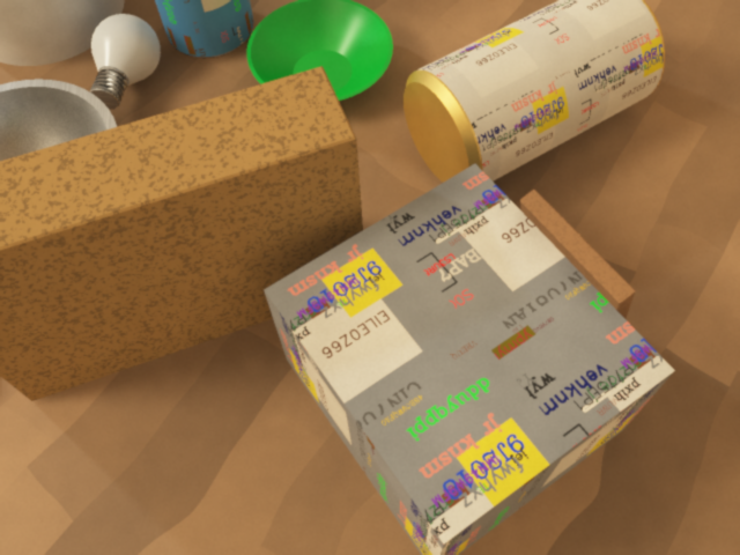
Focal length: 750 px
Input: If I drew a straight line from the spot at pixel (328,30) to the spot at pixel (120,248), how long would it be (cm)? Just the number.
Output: 22.7
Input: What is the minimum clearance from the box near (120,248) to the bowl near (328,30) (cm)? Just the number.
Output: 6.6
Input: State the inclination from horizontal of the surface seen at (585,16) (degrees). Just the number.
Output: 0
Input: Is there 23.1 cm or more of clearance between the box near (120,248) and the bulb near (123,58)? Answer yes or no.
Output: no
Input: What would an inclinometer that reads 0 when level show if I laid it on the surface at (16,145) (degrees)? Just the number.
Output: 53
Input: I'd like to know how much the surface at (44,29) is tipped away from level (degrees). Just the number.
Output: 83
